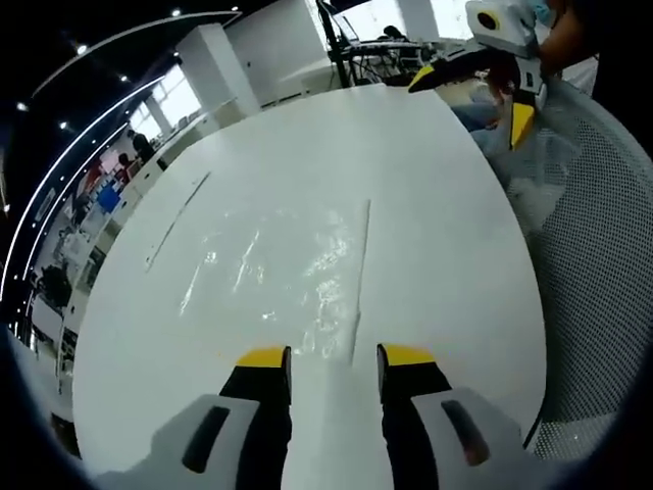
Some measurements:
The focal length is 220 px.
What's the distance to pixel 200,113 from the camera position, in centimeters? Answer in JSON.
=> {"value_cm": 320}
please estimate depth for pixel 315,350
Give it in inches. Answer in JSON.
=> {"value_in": 6}
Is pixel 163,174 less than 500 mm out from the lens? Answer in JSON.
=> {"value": false}
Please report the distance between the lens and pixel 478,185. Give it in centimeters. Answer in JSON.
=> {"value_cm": 21}
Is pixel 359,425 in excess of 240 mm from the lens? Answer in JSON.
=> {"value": false}
